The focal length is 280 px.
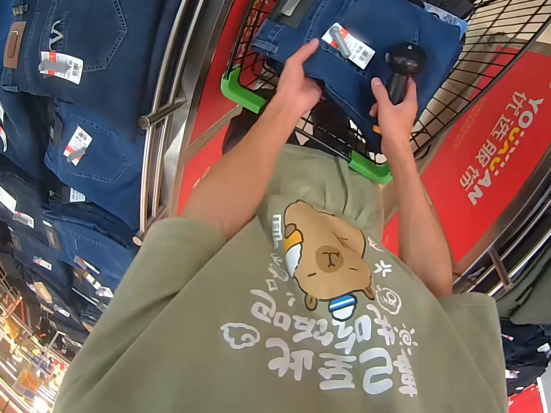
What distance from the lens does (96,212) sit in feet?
1.988

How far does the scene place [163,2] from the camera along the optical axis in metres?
0.280

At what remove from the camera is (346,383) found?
170 millimetres

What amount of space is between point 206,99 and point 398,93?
0.517 meters

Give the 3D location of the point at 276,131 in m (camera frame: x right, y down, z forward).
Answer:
(0.000, -0.105, 0.375)

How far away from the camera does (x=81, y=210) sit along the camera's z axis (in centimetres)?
60.7

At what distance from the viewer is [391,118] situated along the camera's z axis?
363mm

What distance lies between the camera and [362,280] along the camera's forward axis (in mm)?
247

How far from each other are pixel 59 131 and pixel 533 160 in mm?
1159

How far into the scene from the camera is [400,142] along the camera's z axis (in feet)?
1.196

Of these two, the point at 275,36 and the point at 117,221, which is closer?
the point at 275,36

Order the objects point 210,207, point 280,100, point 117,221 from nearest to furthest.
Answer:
point 210,207, point 280,100, point 117,221

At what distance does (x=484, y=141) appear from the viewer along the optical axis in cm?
68.4

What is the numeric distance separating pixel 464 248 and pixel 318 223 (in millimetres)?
596

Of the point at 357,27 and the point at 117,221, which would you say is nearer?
the point at 357,27

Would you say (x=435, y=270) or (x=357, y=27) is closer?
(x=435, y=270)

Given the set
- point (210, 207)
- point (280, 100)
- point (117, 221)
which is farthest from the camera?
point (117, 221)

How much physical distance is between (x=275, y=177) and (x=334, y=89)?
17.1 centimetres

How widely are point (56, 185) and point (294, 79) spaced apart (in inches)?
26.60

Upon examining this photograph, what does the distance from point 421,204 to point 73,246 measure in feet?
2.719

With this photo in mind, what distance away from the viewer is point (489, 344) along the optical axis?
21.3 centimetres

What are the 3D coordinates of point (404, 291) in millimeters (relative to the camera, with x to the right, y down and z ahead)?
(138, 94, 269)

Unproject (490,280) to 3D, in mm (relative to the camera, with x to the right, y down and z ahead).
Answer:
(526, 191, 515)
